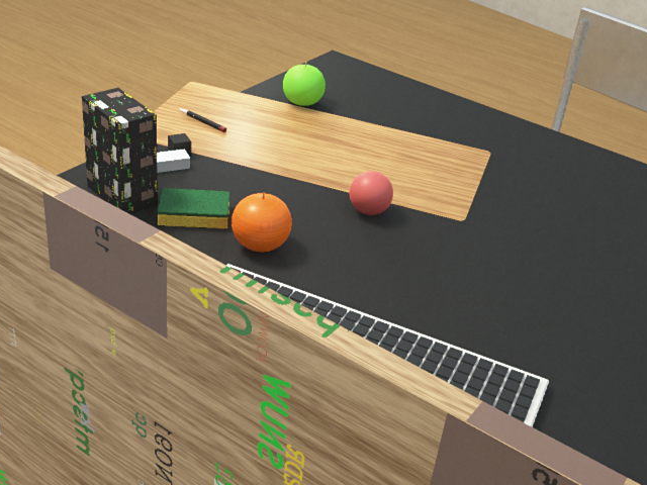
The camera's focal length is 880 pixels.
1. Is the gap between the camera and the ball at x=371, y=193 smaller than 2.7 metres? Return JSON.
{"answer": true}
2. Is the gap between the camera and the box at x=120, y=150 smaller than 2 metres? Return JSON.
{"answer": true}
3. Is the gap between the camera and the pen at x=205, y=120 smaller than 1 metre? Return JSON.
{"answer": false}
4. Is the gap between the camera and the sponge at x=193, y=208 smaller than 0.8 metres? Return JSON.
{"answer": false}
5. Is the gap between the camera and point x=326, y=141 smaller than 0.6 metres? Return JSON.
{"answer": false}
